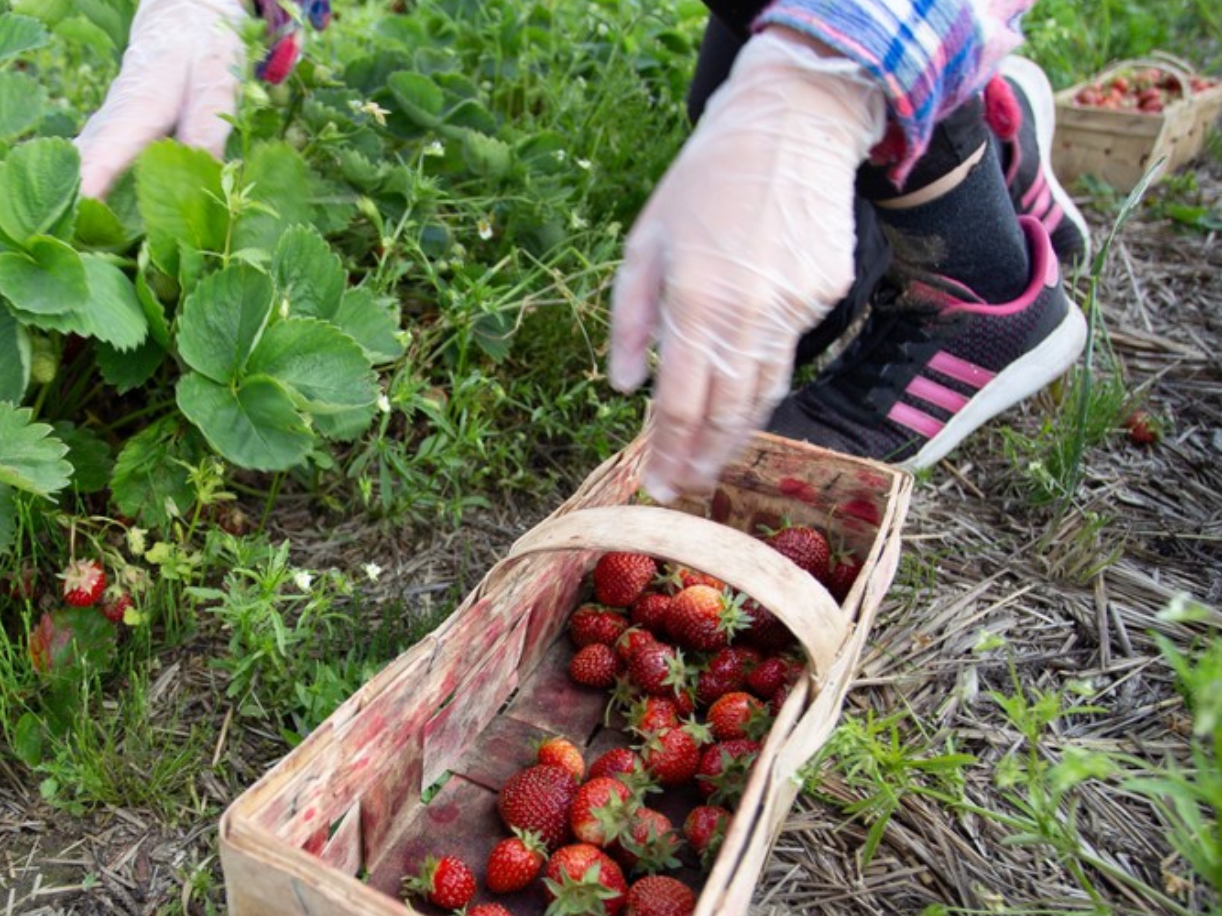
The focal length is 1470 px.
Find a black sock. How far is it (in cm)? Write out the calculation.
Pixel: (968, 233)
Edge pixels: (882, 207), (1030, 261)
Apparent size = √((1030 - 882)² + (261 - 207)²) = 158 px
Physical size ≈ 9.5 cm
Distance from the camera = focal length × physical size / apparent size = 1470 × 9.5 / 158 = 88.4 cm
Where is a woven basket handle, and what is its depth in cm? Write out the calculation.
Pixel: (704, 557)
Edge pixels: (541, 523), (843, 618)
Apparent size = √((843 - 541)² + (618 - 523)²) = 317 px
Physical size ≈ 14.0 cm
Distance from the camera = focal length × physical size / apparent size = 1470 × 14.0 / 317 = 64.9 cm
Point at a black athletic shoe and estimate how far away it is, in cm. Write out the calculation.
Pixel: (938, 363)
Edge pixels: (775, 435), (1069, 299)
Apparent size = √((1069 - 775)² + (435 - 299)²) = 324 px
Physical size ≈ 19.5 cm
Distance from the camera = focal length × physical size / apparent size = 1470 × 19.5 / 324 = 88.5 cm
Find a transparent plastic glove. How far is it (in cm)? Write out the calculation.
Pixel: (742, 251)
Edge pixels: (654, 493), (814, 54)
Apparent size = √((814 - 654)² + (493 - 54)²) = 467 px
Physical size ≈ 20.7 cm
Distance from the camera = focal length × physical size / apparent size = 1470 × 20.7 / 467 = 65.2 cm
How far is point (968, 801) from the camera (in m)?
0.697
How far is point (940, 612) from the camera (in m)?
0.812
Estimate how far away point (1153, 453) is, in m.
0.922
